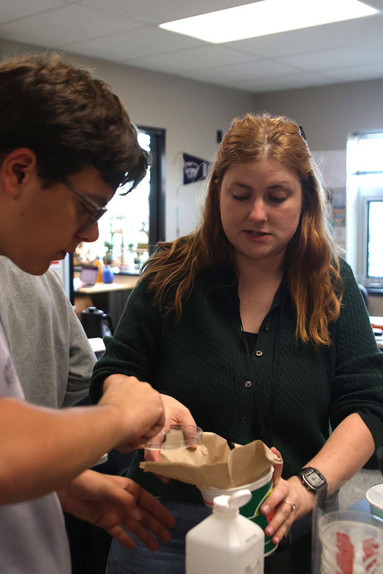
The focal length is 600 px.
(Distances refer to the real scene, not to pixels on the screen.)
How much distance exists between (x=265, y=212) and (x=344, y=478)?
60 centimetres

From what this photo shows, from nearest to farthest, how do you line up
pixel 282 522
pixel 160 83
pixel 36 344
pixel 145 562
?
pixel 282 522 → pixel 145 562 → pixel 36 344 → pixel 160 83

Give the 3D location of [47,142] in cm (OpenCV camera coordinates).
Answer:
(-19, -19, 79)

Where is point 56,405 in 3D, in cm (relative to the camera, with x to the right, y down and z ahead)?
(-43, 38, 194)

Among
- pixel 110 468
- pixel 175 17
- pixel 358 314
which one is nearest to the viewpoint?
pixel 358 314

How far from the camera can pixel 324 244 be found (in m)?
1.49

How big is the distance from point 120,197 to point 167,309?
1.49ft

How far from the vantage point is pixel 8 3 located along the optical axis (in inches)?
145

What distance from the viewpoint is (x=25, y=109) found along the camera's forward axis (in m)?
0.79

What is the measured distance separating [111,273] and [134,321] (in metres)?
4.66

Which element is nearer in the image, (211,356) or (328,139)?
(211,356)

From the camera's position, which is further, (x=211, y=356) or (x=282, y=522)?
(x=211, y=356)

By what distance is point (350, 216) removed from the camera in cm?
626

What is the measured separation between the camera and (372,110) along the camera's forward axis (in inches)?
236

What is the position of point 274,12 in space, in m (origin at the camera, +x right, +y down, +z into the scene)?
(0.54, -1.79, 3.94)

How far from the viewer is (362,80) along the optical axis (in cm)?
599

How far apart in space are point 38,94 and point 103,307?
5.21 metres

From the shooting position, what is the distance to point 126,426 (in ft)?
2.37

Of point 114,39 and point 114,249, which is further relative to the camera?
point 114,249

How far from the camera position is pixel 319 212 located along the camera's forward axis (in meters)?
1.53

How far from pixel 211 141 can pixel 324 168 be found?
1.23 m

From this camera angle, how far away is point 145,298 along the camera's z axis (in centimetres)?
147

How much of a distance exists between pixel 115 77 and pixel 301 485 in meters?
4.79
